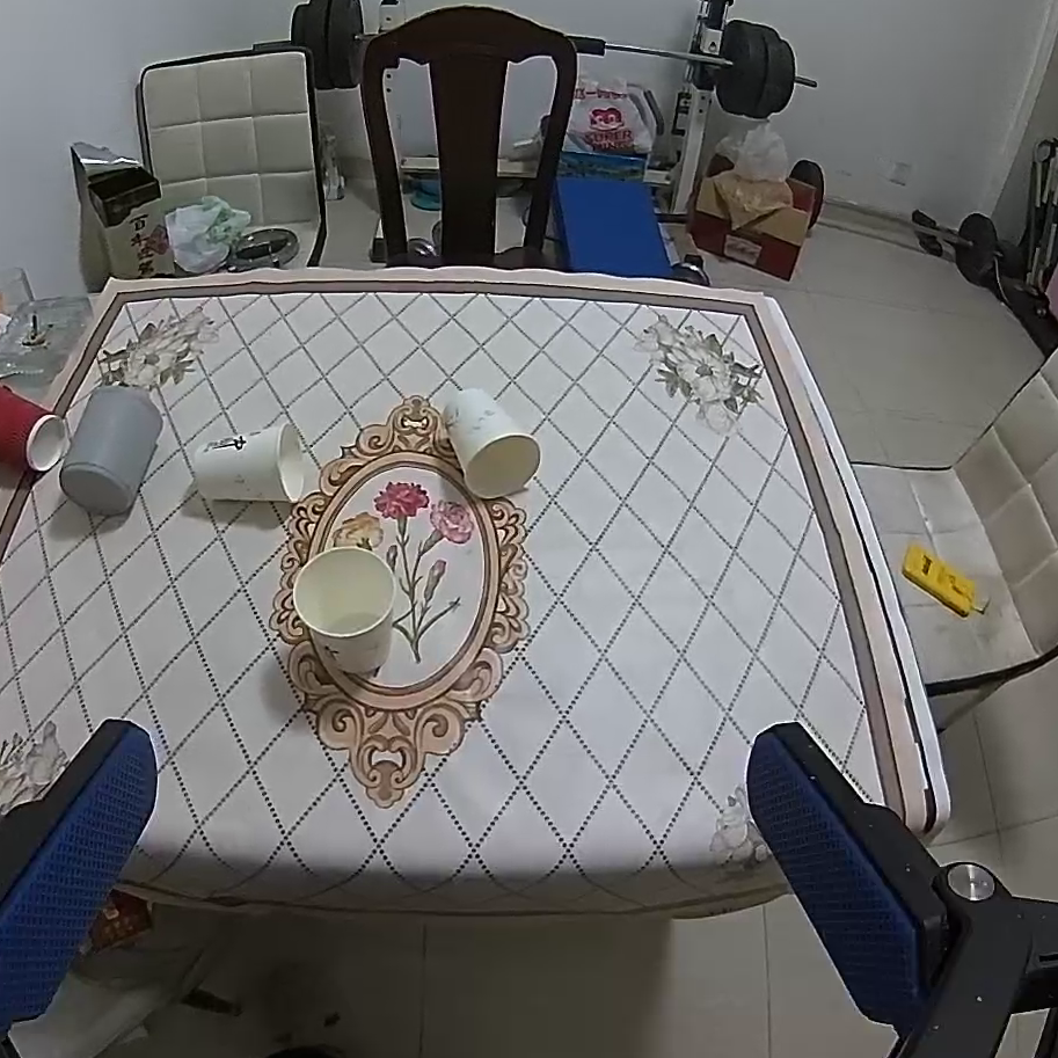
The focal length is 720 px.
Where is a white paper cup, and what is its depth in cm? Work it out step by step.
Pixel: (343, 608)
Opposite edges: (309, 633), (396, 589)
Size in the image = sqrt((396 - 309)**2 + (633 - 589)**2) = 97 px
Actual size ~ 7.0 cm
Distance from the camera = focal length * actual size / size in the image = 720 * 7.0 / 97 = 52.0 cm
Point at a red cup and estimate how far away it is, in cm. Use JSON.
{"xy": [7, 423], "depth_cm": 63.9}
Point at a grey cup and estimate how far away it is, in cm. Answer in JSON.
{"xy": [111, 446], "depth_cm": 61.4}
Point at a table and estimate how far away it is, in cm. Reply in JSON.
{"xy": [642, 618], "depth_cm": 58.7}
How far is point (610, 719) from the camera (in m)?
0.54
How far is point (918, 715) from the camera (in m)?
0.52
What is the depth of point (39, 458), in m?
0.67
